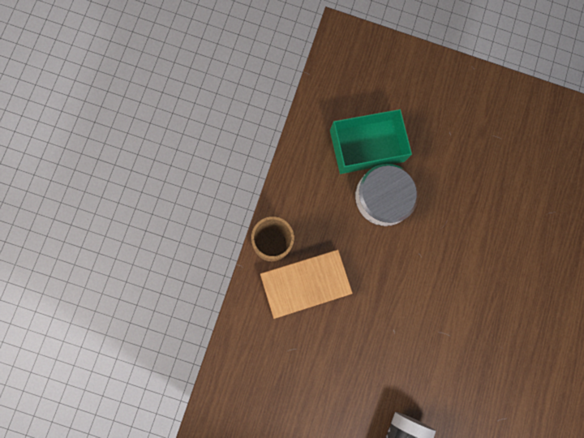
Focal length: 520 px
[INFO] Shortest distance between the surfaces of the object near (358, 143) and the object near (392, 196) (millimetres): 4 millimeters
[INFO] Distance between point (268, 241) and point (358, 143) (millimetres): 198 millimeters
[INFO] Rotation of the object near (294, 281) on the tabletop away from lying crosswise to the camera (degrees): 17°
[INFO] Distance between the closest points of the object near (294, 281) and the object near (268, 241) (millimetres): 10 millimeters
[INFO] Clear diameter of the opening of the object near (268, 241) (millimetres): 48 millimeters
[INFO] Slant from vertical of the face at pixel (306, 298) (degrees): 90°
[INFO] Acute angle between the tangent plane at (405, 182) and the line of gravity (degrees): 90°
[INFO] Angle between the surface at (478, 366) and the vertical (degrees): 90°
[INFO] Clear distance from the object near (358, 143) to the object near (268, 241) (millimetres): 118 millimeters
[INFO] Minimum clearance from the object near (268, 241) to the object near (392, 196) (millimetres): 109 millimeters
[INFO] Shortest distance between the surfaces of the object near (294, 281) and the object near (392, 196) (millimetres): 64 millimeters
